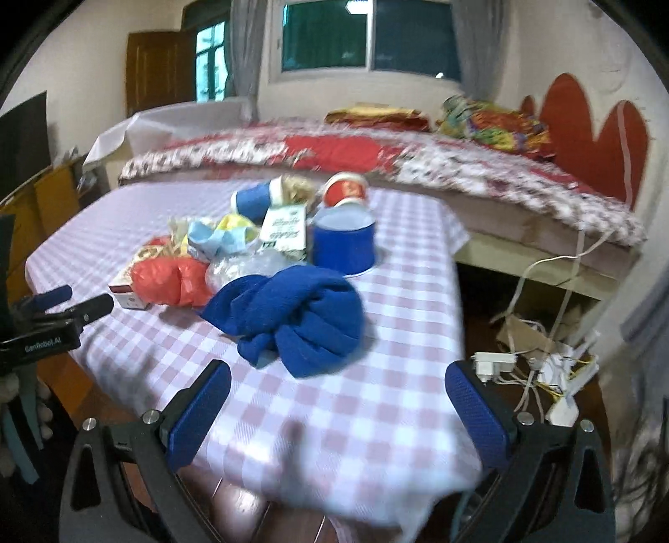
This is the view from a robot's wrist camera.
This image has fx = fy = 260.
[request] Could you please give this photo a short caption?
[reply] Cluttered table beside a bed
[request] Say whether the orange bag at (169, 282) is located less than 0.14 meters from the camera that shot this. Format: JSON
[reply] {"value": false}
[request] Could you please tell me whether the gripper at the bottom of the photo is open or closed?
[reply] It is open
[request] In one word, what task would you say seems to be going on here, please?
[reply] Tidying
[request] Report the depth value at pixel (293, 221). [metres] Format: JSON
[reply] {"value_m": 0.30}
